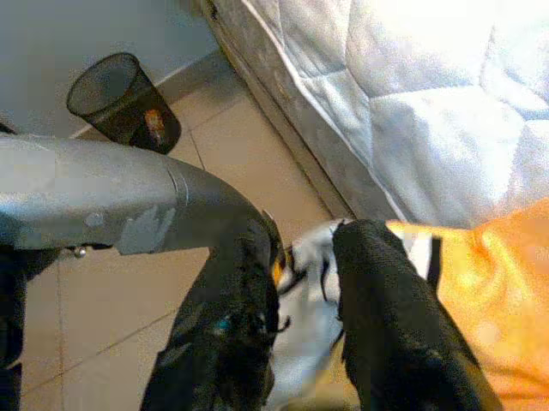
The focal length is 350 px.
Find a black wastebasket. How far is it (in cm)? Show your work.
Pixel: (124, 99)
Opposite edges: (98, 131), (157, 90)
Size in pixels = sqrt((157 - 98)^2 + (131 - 90)^2) = 72 px
Actual size ≈ 20.5 cm
Distance = focal length * actual size / size in pixels = 350 * 20.5 / 72 = 99.7 cm
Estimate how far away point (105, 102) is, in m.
1.005
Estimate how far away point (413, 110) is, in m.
0.227
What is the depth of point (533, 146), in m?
0.174
